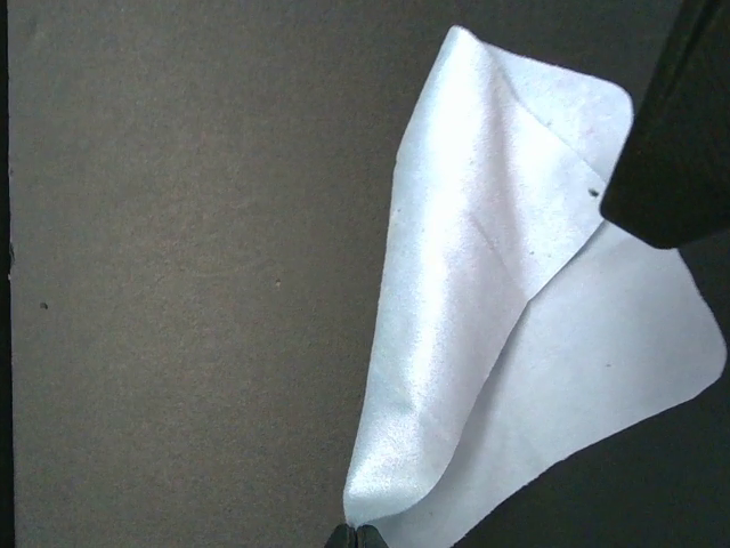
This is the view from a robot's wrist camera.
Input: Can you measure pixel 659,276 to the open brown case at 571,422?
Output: I can't find the open brown case in this picture.
